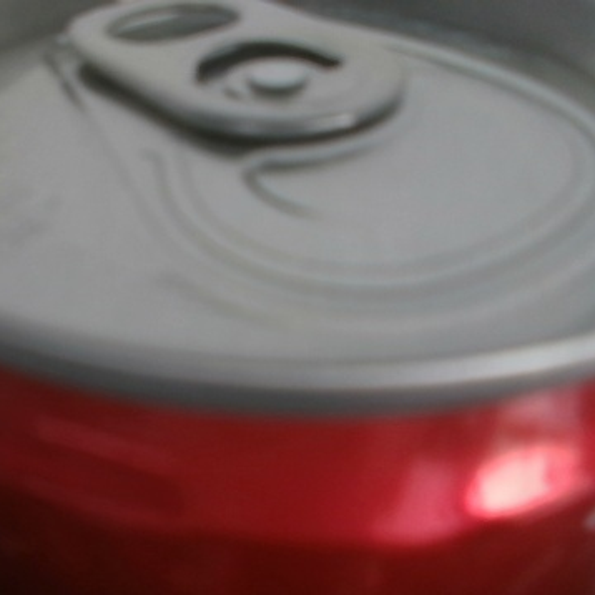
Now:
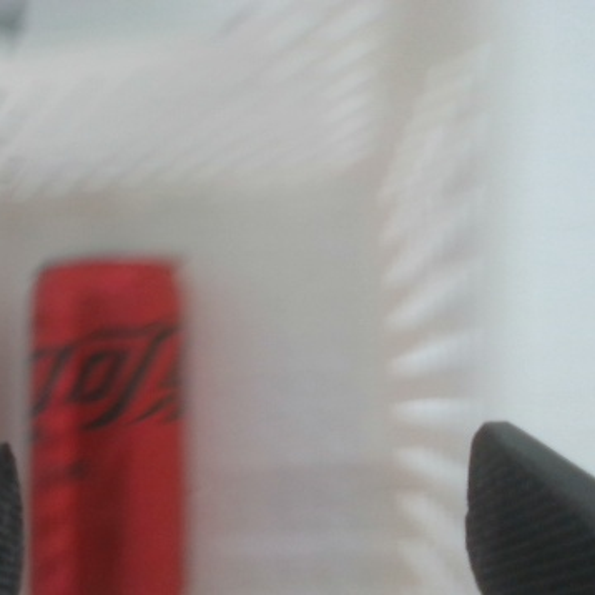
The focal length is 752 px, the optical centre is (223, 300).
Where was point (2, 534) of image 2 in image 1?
on the gripper
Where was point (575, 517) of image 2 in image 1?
on the gripper
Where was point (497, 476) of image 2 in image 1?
on the gripper
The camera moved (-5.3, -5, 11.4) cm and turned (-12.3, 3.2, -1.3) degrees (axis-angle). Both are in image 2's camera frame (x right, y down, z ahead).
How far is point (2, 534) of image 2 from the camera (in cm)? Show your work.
Same point in image 1: it moves with the camera, so can't triangulate
Estimated depth: about 11.0 cm
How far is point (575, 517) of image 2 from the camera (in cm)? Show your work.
Same point in image 1: it moves with the camera, so can't triangulate
Estimated depth: about 8.8 cm
